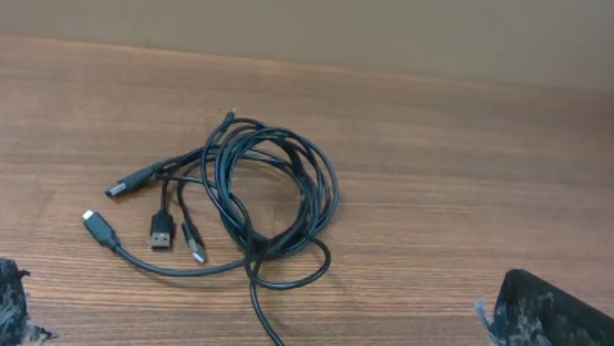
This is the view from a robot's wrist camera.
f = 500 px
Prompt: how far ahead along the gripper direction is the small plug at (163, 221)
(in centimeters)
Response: 20

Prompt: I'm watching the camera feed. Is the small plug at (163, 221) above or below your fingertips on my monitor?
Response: above

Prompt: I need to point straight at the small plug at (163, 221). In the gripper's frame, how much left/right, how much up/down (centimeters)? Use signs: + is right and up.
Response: [-7, -14]

